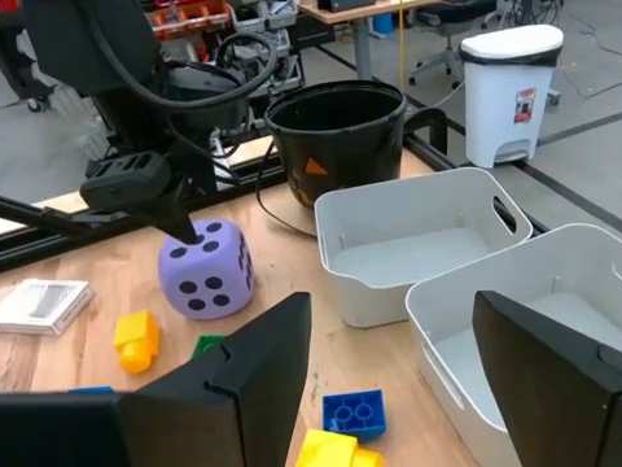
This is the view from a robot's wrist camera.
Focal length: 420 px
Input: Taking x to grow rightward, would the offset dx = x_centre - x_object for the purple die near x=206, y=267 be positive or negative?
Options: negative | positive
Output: positive
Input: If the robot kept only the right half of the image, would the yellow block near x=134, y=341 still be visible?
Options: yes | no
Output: no
